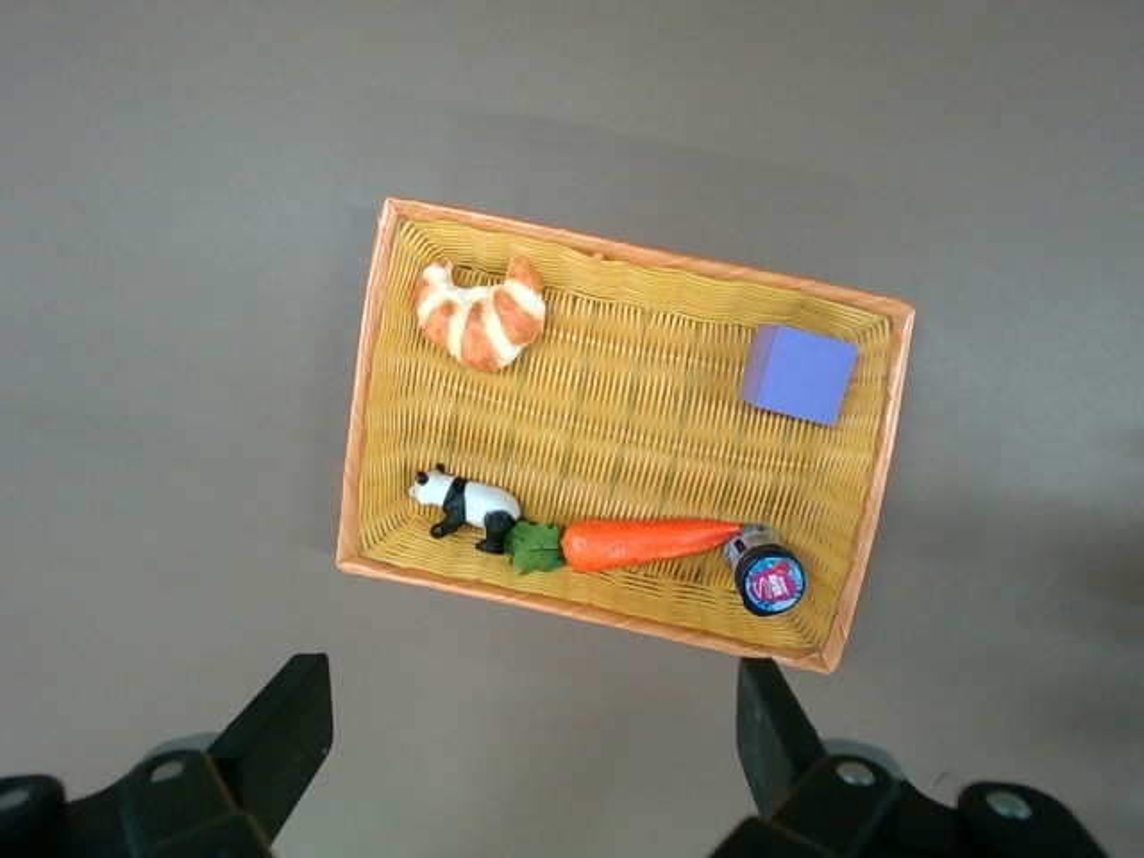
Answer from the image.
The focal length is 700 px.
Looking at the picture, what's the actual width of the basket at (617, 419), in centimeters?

About 28 centimeters.

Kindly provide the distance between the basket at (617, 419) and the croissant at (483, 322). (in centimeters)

About 14 centimeters.

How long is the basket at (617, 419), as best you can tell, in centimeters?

About 40 centimeters.

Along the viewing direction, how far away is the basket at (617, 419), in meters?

About 0.57 meters.

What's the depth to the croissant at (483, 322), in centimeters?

About 52 centimeters.

